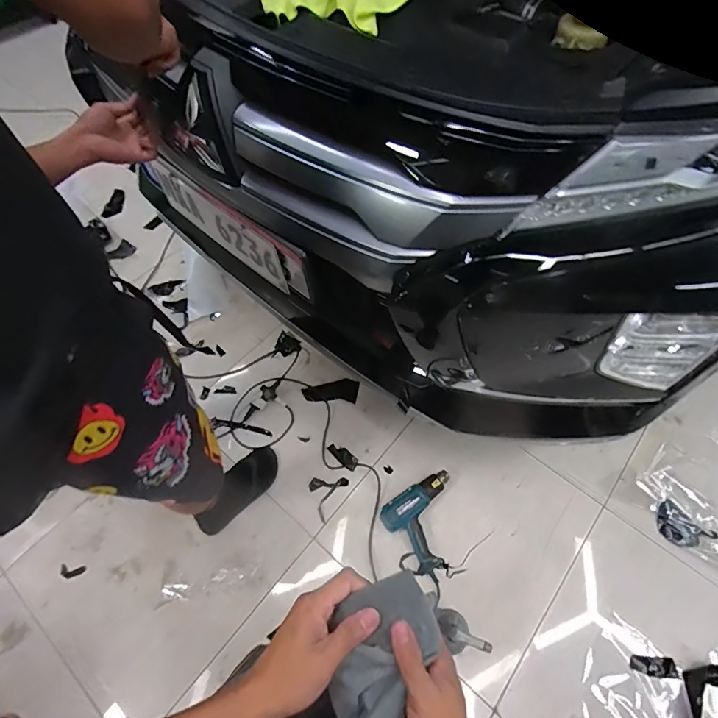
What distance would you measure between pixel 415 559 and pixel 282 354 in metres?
0.83

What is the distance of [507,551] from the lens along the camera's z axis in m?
1.30

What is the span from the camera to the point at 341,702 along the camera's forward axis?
38.1cm

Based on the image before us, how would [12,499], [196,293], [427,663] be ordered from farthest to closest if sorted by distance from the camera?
[196,293], [12,499], [427,663]

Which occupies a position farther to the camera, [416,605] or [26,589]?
[26,589]

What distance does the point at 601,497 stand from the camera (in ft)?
4.33

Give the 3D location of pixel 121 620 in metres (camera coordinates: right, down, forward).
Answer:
(-0.655, 0.728, 1.320)

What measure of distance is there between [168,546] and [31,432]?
1.05m

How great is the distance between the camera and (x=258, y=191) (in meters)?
0.75

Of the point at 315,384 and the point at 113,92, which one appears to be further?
the point at 315,384

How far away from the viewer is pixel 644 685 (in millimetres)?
1111

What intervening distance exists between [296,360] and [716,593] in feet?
4.74

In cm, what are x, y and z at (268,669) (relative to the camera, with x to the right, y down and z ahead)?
(-6.7, 23.6, 35.3)

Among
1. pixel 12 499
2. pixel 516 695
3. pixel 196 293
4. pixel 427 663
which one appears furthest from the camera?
pixel 196 293

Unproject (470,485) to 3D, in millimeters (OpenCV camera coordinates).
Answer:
(354, 392, 1368)

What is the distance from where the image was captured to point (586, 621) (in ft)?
3.91

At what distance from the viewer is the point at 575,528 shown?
4.271 feet

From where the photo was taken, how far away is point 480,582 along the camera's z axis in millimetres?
1261

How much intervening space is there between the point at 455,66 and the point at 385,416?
1067 millimetres

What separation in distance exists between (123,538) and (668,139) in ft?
5.36

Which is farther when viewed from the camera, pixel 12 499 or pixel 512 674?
pixel 512 674

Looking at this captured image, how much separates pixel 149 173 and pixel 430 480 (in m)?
1.08

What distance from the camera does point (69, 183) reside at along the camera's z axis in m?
1.99
